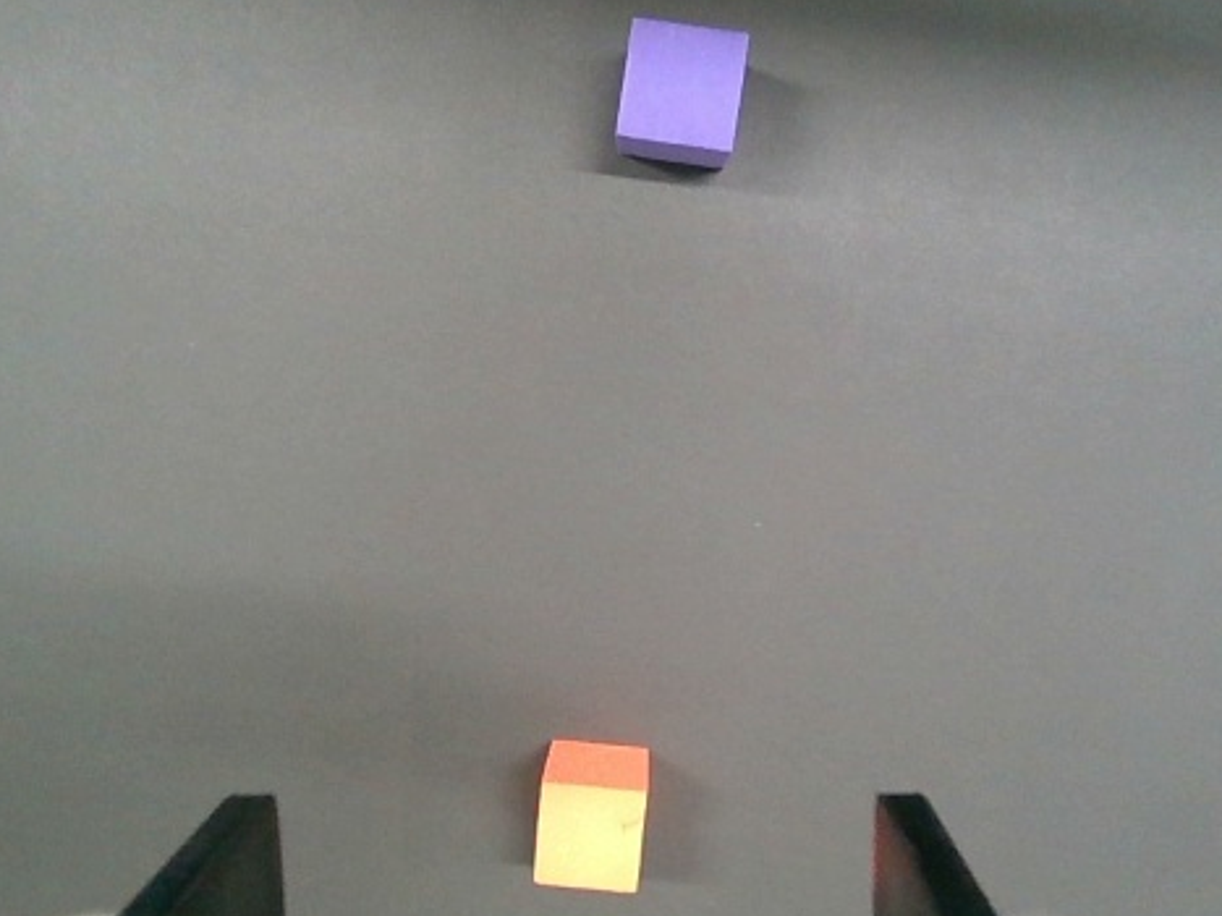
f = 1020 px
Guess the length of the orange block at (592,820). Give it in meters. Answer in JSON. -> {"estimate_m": 0.084}
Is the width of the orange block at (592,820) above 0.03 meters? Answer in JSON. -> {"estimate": true}
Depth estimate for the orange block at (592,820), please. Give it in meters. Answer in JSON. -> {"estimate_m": 0.578}
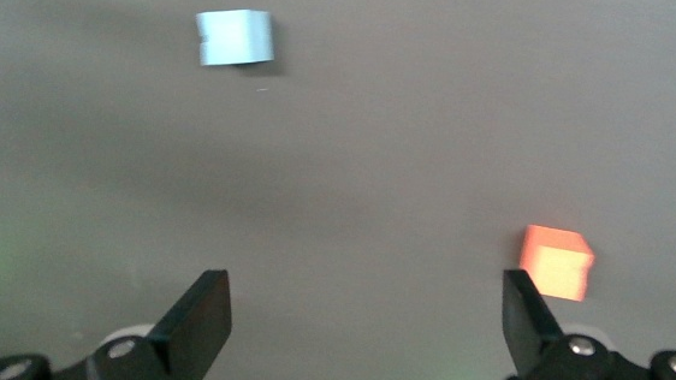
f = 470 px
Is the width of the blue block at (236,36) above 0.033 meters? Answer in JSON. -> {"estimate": true}
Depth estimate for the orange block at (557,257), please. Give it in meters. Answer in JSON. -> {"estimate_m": 0.556}
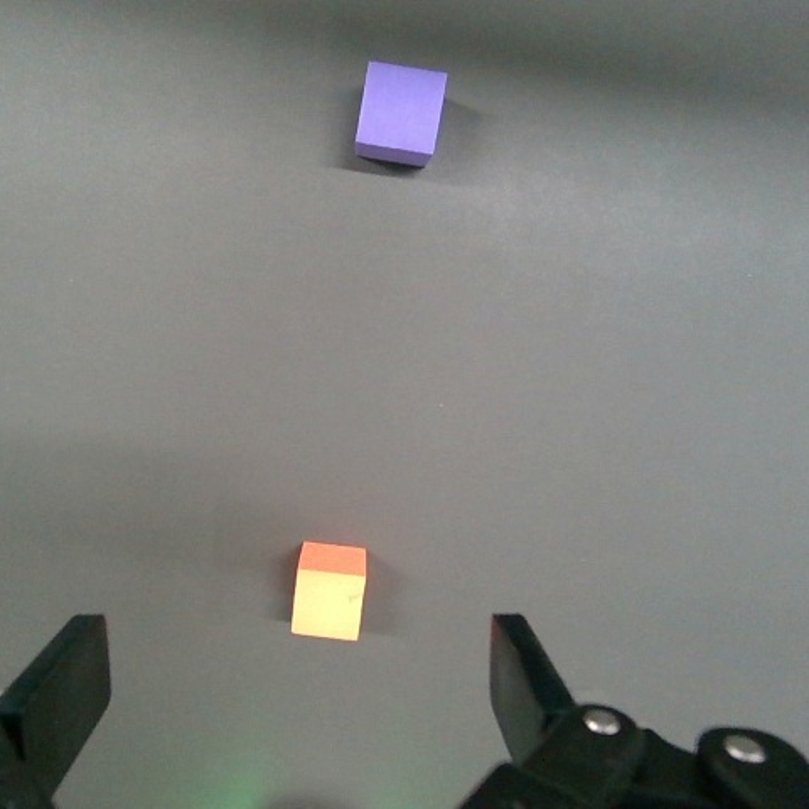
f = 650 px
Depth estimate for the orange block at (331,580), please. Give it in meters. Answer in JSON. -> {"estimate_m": 0.573}
